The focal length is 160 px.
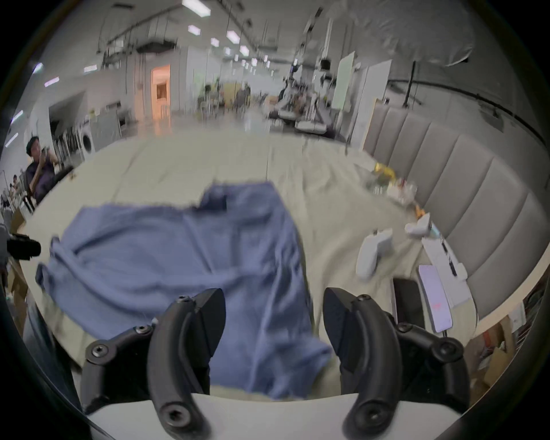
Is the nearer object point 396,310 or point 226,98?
point 396,310

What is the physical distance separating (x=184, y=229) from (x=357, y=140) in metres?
3.129

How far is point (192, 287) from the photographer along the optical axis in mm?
227

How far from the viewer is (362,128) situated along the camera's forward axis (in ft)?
7.453

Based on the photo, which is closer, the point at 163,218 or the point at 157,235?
the point at 157,235

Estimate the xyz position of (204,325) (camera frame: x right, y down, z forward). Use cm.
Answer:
(-3.9, 5.7, 7.2)

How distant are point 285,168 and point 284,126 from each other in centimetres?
335.2

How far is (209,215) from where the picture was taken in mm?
348

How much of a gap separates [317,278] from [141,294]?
0.309 metres

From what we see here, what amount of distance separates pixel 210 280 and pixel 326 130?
2.855m

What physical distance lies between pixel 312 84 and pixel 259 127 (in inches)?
62.97

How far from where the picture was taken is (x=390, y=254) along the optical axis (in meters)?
0.313

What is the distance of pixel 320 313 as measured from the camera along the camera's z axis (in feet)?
0.729

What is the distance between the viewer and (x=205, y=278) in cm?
24.3

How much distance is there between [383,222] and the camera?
15.49 inches

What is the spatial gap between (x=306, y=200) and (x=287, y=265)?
0.211 m

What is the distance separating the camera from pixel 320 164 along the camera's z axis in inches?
24.43

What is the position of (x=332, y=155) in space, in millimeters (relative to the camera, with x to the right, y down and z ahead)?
(280, -314, 721)

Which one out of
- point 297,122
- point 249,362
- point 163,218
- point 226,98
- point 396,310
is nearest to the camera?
point 249,362

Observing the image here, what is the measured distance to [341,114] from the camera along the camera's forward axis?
3221 millimetres

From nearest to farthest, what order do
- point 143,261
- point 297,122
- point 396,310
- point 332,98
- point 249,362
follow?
point 249,362 → point 396,310 → point 143,261 → point 297,122 → point 332,98

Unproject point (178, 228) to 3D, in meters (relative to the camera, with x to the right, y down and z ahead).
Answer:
(-0.209, 0.018, 0.311)
